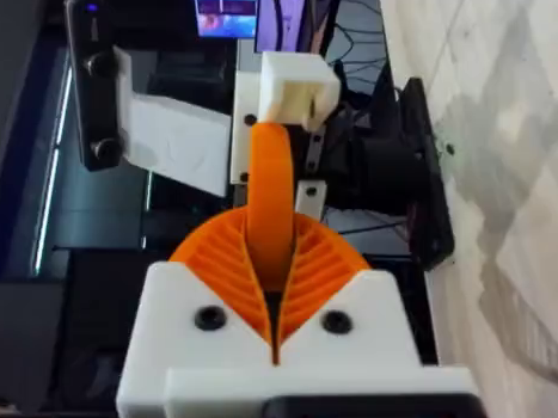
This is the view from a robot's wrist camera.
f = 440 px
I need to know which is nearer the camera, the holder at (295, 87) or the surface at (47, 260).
Of the holder at (295, 87) and the surface at (47, 260), nearest the camera position is the holder at (295, 87).
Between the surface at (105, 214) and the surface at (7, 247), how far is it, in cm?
The distance from the surface at (7, 247) to the surface at (105, 214) is 58.0 cm.
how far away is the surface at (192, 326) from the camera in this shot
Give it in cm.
Seen from the camera, the surface at (192, 326) lies at a depth of 13.7 cm.
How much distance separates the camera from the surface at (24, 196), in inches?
The depth of the surface at (24, 196) is 87.1 in.
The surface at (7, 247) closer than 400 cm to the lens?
Yep
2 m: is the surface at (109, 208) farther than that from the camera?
Yep
